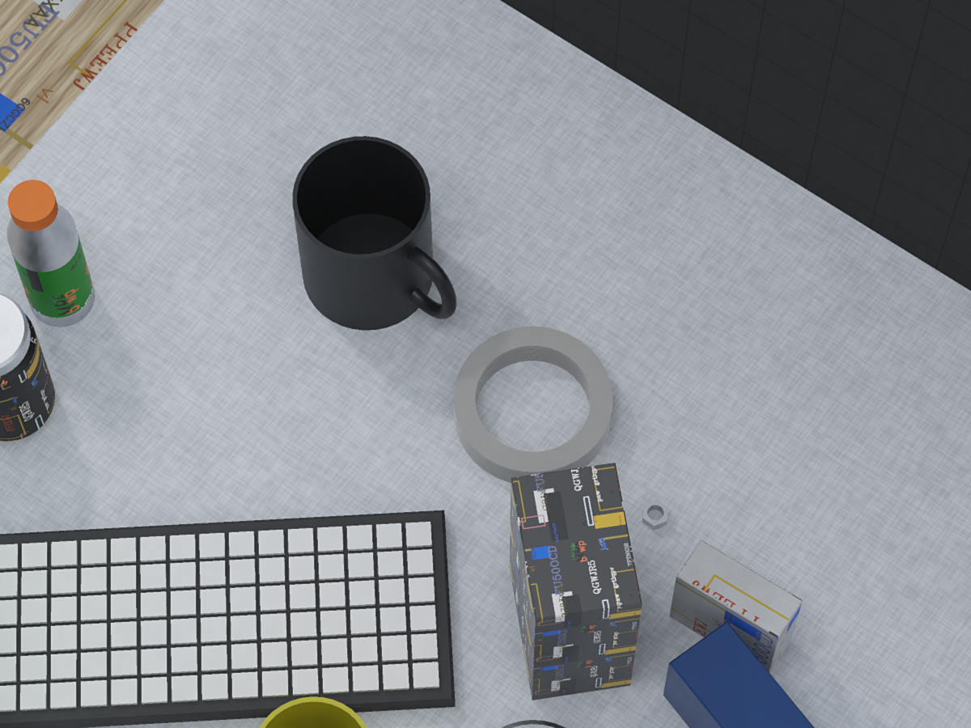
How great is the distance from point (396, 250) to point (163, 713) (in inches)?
12.90

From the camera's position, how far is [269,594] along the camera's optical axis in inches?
71.75

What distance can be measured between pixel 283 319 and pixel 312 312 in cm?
2.0

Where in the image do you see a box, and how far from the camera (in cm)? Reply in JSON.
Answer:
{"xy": [574, 581], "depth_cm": 167.8}

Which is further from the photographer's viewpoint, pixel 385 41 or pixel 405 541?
pixel 385 41

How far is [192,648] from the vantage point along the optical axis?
1808mm

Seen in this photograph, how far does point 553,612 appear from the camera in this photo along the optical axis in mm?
1670

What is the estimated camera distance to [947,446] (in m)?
1.882

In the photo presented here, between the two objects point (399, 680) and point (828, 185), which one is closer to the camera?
point (399, 680)

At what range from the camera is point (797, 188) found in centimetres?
196.1

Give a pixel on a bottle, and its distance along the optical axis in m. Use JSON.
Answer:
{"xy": [48, 256], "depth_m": 1.827}

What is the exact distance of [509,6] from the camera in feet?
6.633

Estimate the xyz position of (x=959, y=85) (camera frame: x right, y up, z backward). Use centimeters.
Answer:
(28.7, 16.9, -173.3)

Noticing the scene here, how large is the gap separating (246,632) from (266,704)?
0.049 meters

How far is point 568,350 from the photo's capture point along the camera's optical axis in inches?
74.20

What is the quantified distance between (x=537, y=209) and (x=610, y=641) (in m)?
0.358

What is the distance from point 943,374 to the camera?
1.903 m

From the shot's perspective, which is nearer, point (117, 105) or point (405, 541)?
point (405, 541)

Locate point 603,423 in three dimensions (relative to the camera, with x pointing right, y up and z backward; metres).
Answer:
(0.077, -0.039, -1.863)
